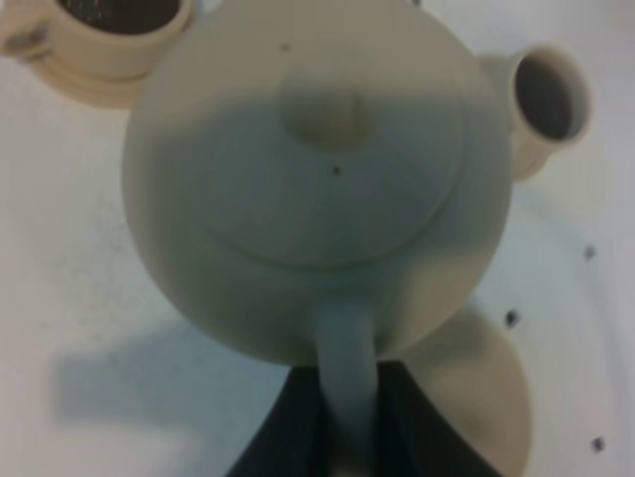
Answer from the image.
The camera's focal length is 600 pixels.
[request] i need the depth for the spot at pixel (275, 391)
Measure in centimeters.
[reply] 27.2cm
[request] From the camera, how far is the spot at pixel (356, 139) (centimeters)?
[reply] 13.6cm
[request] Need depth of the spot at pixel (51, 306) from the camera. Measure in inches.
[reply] 9.3in
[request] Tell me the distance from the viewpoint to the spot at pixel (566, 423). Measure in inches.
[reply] 13.6in
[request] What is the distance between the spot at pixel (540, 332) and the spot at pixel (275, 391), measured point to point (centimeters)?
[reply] 16.4cm
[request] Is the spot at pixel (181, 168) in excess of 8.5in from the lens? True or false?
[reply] False
